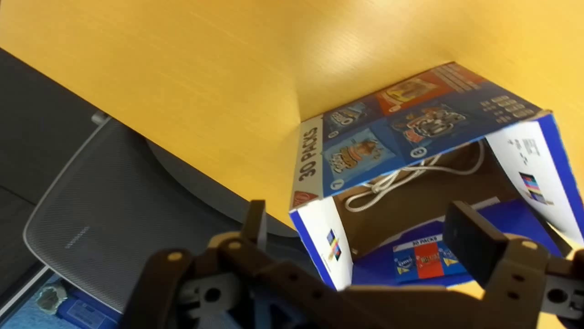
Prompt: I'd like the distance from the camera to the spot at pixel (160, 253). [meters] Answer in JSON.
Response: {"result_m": 0.108}

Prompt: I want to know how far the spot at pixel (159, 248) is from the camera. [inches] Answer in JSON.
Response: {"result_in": 23.9}

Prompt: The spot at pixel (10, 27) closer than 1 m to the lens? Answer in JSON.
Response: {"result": true}

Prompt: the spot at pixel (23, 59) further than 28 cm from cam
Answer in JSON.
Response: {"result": true}

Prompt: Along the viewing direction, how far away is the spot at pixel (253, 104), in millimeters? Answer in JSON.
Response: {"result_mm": 528}

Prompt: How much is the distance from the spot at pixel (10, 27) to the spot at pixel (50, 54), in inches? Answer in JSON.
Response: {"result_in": 2.5}

